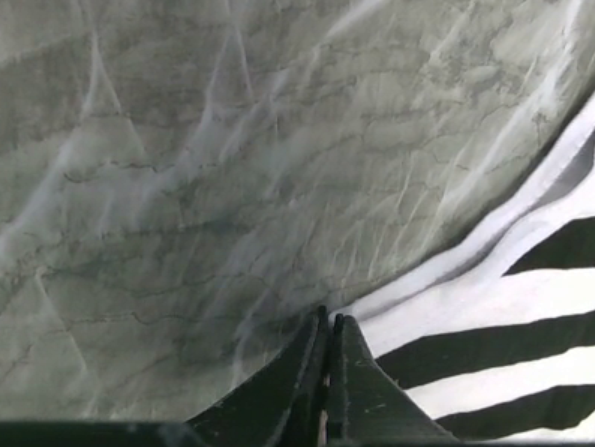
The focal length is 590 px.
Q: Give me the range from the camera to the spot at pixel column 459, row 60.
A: about 12.9 centimeters
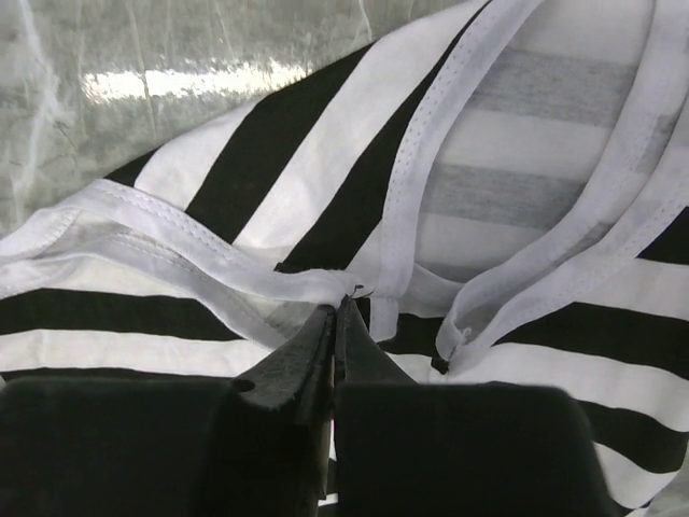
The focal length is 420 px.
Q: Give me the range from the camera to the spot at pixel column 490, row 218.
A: about 15.7 centimeters
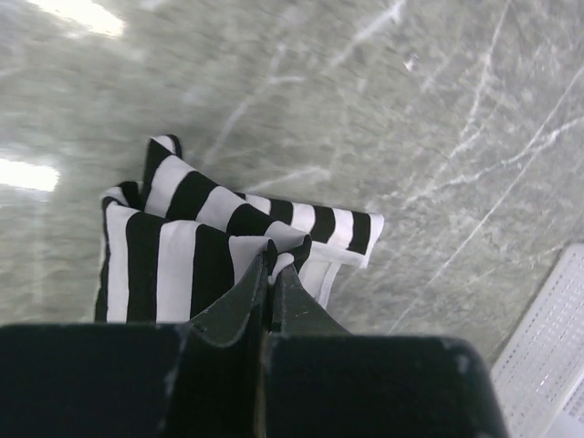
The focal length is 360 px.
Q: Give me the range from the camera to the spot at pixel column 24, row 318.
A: about 23.4 centimeters
